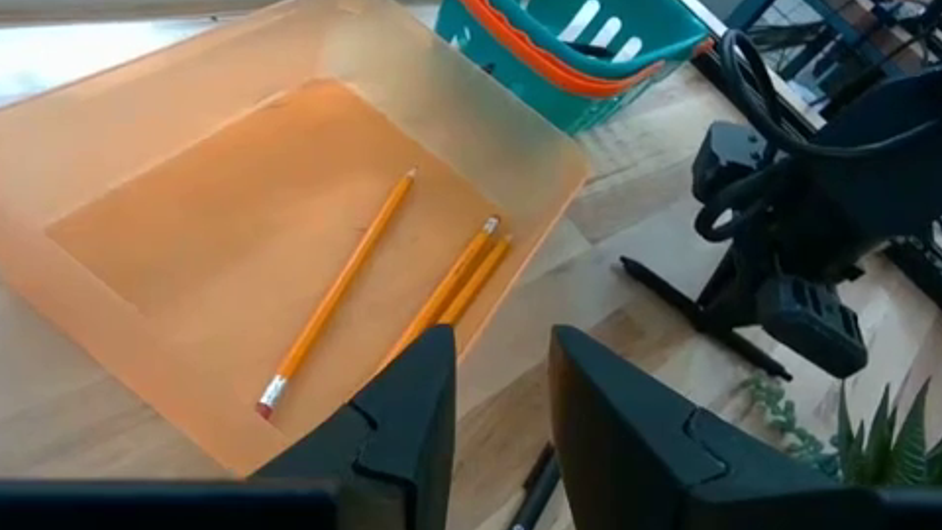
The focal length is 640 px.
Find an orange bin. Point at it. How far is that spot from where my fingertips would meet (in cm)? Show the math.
Where the fingertips would meet: pixel (512, 358), depth ≈ 11.0 cm
Orange bin: pixel (177, 183), depth ≈ 31.7 cm
Forward = object depth − fingertip depth = 31.7 − 11.0 = 20.7 cm
Right of the fingertips ≈ -14.8 cm
Down from the fingertips ≈ -5.1 cm
Total distance = √(forward² + right² + down²) = √(20.7² + (-14.8)² + (-5.1)²) = 26.0 cm
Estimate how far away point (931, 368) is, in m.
0.544
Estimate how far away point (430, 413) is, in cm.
7.4
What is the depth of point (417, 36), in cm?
38.4
